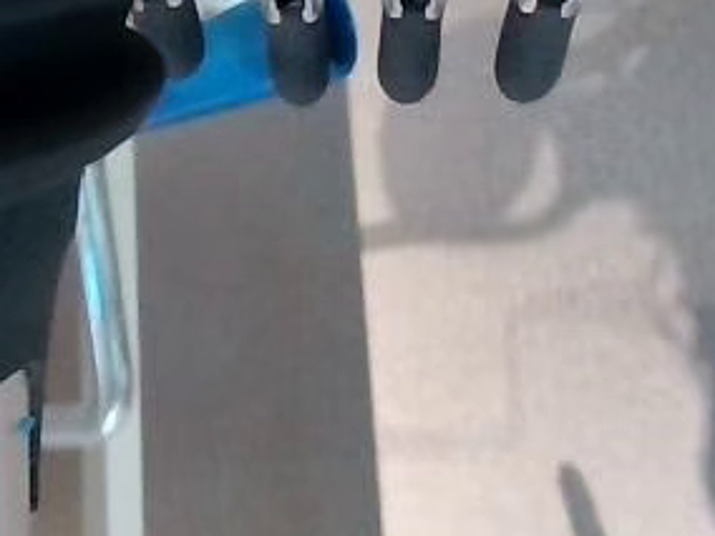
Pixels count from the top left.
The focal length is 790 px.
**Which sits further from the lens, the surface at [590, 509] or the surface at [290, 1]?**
the surface at [590, 509]

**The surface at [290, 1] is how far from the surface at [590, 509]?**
50.8 centimeters

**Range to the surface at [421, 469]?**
64.7 centimeters

